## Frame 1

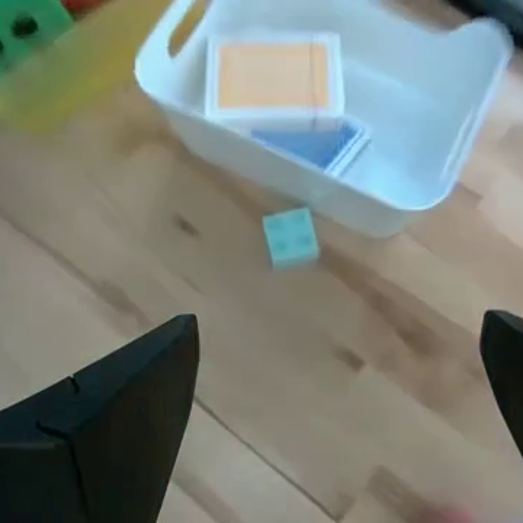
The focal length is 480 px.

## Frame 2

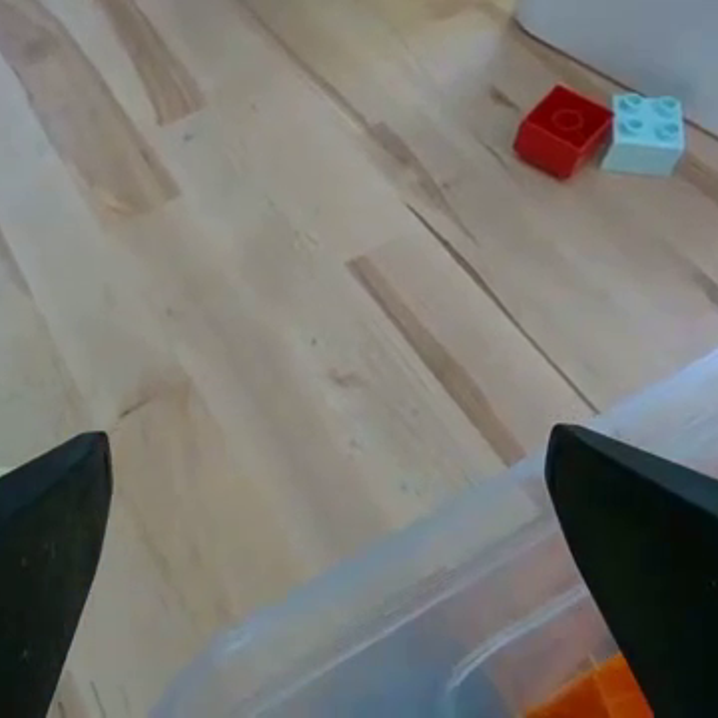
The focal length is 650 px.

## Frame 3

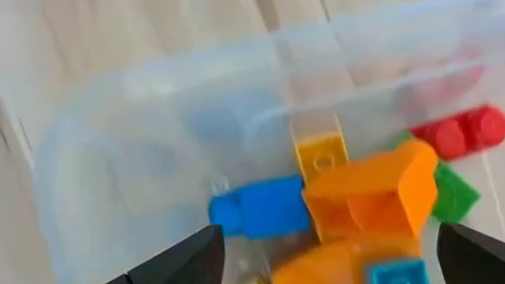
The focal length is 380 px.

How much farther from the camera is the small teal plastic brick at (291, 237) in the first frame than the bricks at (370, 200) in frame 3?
4.5 inches.
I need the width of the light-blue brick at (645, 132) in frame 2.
About 1.3 inches.
